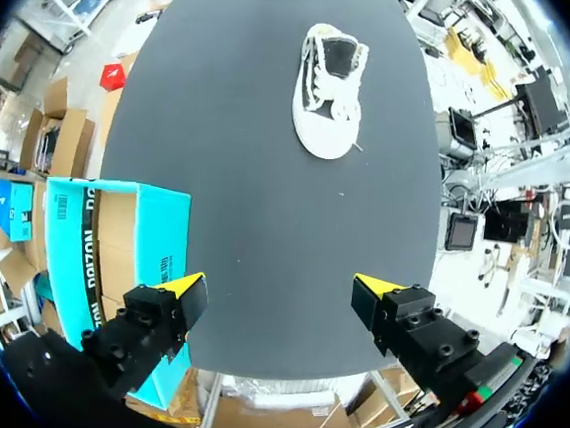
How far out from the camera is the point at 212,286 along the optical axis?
319 millimetres

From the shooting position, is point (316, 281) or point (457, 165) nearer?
point (316, 281)

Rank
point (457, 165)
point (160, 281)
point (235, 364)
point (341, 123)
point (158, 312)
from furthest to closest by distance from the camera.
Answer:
point (457, 165) > point (235, 364) > point (341, 123) > point (160, 281) > point (158, 312)

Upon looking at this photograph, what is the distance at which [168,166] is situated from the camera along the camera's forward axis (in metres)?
0.305

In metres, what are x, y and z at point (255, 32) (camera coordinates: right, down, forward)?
(-0.059, -0.370, 0.303)

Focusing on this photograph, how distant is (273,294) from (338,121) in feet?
0.931

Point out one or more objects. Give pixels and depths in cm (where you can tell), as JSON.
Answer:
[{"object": "box", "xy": [92, 258]}, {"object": "shoe", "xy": [330, 90], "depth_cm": 24.0}]

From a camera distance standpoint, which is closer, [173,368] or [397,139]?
[173,368]

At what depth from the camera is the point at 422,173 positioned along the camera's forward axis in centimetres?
33.9

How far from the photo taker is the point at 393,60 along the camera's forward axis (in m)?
0.326

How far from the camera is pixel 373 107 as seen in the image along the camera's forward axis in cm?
32.6

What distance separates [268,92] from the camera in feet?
1.023

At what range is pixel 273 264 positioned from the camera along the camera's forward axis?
32.4 cm

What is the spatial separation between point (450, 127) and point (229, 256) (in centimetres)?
121.8

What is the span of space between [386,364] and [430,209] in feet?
1.205

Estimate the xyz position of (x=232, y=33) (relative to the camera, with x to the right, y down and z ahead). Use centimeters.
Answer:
(-10.7, -37.1, 30.0)

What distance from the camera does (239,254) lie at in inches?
12.59

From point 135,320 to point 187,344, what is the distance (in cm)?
35.4
